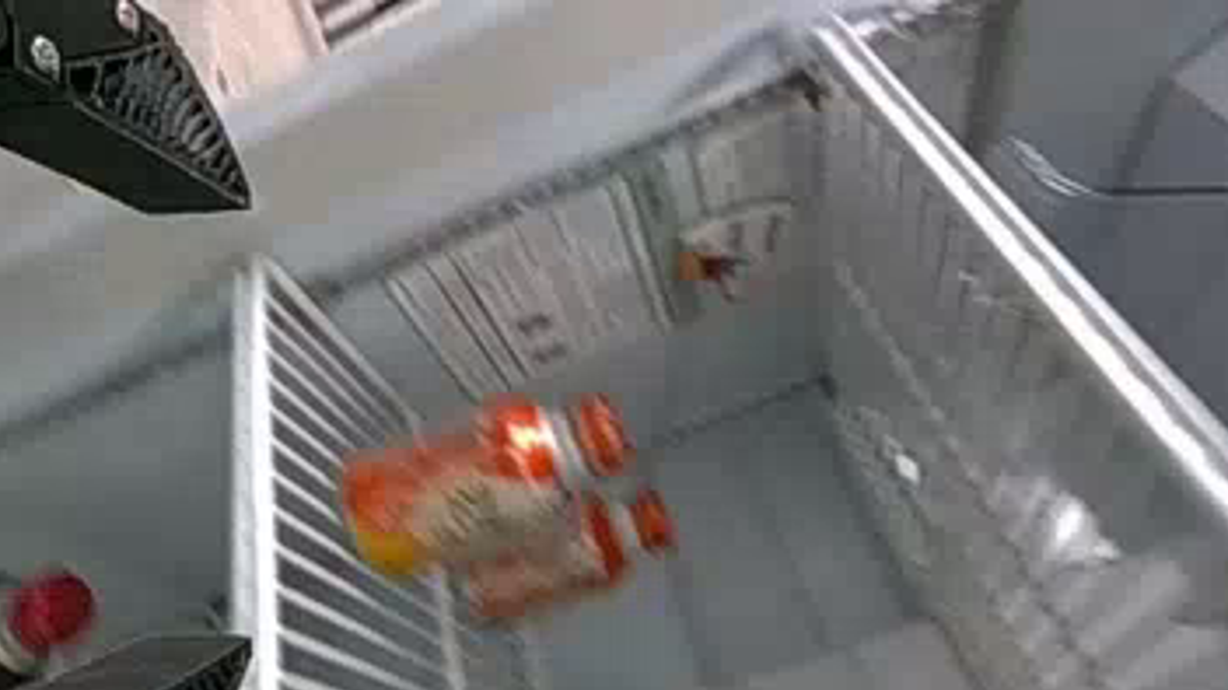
Operator: How long is the bottle at (453, 495) from one end to the other? Roughly is fine.
Robot: 13cm.
Operator: From this photo, how wide is the bottle at (453, 495)? Roughly is fine.
Robot: 6cm.
Operator: What's the camera's distance to the bottle at (453, 495)? Roughly is fine.
Robot: 34cm.
